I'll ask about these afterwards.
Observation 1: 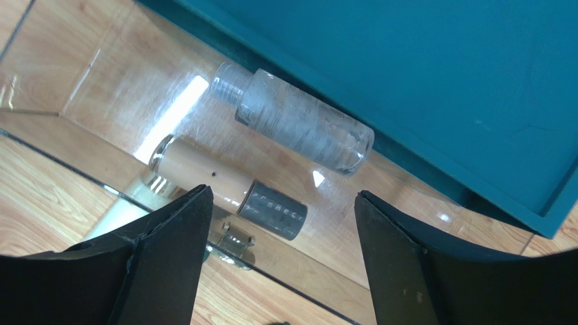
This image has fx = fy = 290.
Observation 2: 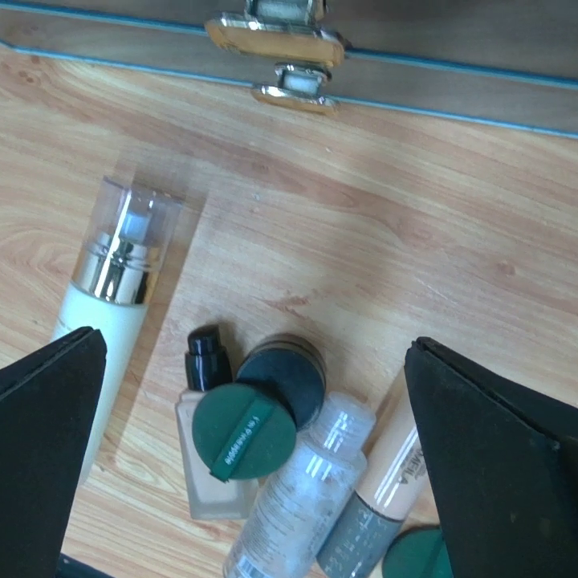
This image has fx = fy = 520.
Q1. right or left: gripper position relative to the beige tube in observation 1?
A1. right

